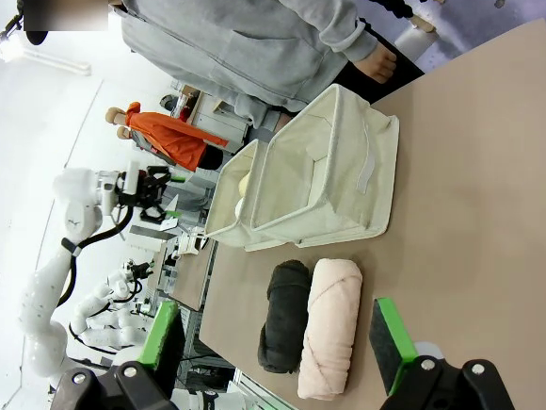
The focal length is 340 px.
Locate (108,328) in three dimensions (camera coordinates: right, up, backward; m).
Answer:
(-0.979, -0.718, -1.773)

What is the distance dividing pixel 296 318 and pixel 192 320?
1624mm

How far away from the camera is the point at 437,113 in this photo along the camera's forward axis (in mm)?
475

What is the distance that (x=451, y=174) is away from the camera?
0.42 metres

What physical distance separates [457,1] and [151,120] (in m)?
2.35

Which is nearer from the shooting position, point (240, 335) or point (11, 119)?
point (240, 335)

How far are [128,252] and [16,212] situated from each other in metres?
1.73

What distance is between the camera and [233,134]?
4.64 metres

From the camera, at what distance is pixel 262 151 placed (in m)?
0.77

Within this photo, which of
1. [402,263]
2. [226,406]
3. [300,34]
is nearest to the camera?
[402,263]

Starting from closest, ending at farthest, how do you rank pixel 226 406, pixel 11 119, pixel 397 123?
pixel 397 123
pixel 226 406
pixel 11 119

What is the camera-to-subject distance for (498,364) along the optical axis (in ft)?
0.89

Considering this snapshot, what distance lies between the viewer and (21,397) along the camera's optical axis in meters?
3.00

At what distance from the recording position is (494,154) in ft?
1.19

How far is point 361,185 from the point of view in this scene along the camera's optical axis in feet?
1.64

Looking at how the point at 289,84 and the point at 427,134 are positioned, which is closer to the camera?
the point at 427,134

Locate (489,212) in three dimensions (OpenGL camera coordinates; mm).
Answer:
(256, -7, -348)

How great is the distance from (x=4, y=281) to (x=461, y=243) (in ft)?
16.02

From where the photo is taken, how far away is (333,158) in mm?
471

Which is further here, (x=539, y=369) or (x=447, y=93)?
(x=447, y=93)

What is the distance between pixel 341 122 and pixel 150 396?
46.9cm

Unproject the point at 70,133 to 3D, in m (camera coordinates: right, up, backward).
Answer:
(-2.972, 1.069, -4.333)

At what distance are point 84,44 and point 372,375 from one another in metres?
5.30
